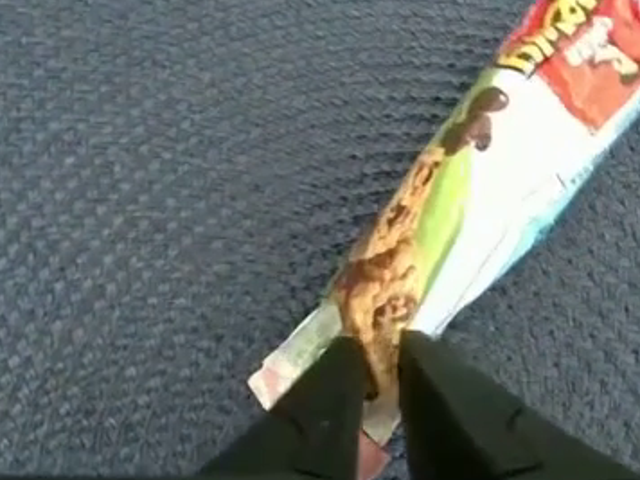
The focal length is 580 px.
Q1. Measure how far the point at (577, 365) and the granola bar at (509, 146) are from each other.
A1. Approximately 5.3 centimeters.

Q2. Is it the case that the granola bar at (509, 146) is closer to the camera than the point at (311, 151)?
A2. Yep.

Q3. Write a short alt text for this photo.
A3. Gripper reaching for a wrapped snack bar

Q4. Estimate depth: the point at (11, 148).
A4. Approximately 14.5 centimeters.

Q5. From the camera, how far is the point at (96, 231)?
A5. Approximately 14.0 centimeters.

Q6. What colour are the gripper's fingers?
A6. Black

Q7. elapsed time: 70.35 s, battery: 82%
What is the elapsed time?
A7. 70.35 s

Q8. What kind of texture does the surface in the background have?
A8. A woven fabric texture

